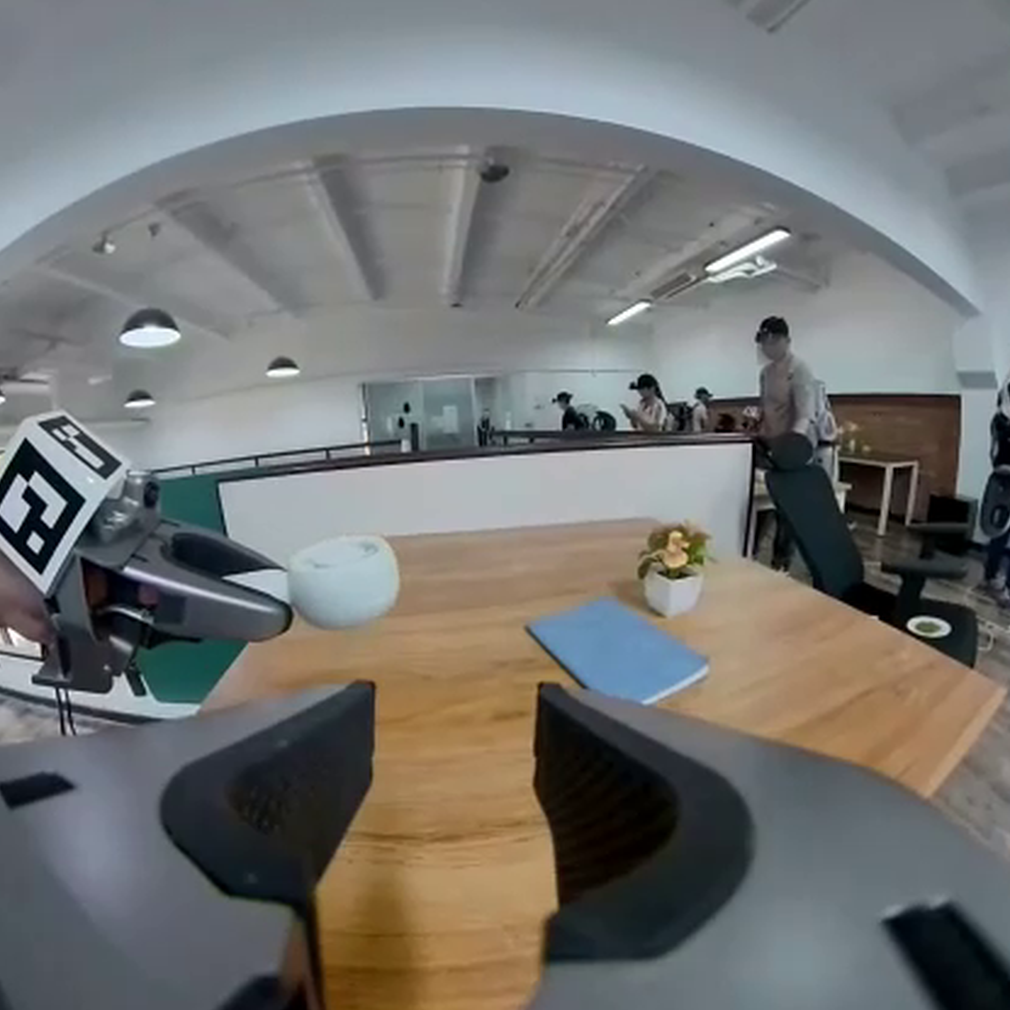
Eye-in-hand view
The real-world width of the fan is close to 2.9 in.
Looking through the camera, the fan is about 8.5 in away.
